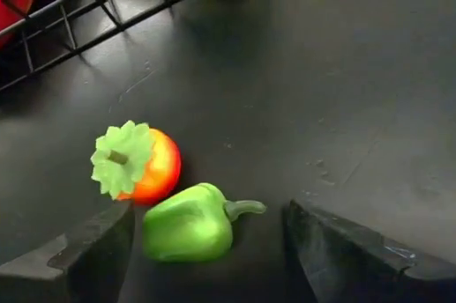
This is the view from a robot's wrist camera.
### Should a rope on the red tomato at (153,167) be pulled rightwards to centre it in the frame?
yes

### Could the gripper sweep through the whole left half of the photo and hit the red tomato at (153,167)?
yes

